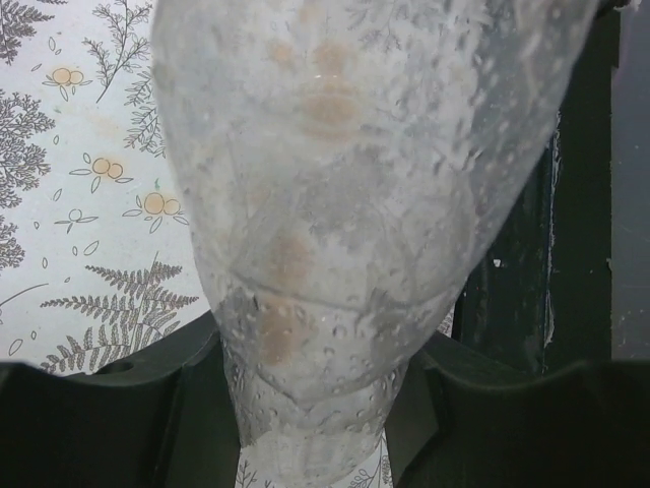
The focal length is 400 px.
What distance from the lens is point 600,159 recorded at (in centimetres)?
31.8

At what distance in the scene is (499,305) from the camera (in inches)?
10.67

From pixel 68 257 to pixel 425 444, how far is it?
0.208 meters

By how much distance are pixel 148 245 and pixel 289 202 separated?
0.177m

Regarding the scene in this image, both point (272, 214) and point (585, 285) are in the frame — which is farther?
point (585, 285)

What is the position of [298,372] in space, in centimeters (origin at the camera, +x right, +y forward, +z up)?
(-0.4, 8.8, -2.8)

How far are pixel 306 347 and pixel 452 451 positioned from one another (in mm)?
34

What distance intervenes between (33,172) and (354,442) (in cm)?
22.1

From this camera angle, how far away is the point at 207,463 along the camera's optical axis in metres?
0.086

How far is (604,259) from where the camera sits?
11.69 inches

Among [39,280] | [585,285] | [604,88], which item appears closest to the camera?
[39,280]

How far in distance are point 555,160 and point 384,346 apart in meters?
0.292

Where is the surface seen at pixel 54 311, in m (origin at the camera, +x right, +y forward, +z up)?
(-0.137, 0.205, -0.033)

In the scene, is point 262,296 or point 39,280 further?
point 39,280

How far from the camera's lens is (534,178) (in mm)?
301

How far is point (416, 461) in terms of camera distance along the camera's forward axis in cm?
8.4

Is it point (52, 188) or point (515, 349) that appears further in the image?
point (515, 349)

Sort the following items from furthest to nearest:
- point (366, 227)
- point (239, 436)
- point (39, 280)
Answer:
point (39, 280) > point (239, 436) > point (366, 227)

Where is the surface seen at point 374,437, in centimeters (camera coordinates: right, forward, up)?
(1.6, 10.9, -5.2)

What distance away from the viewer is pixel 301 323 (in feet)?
0.268

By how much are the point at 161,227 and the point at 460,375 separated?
0.196 meters

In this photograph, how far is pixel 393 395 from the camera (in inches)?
3.88

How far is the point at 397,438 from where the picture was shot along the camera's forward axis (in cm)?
9.7
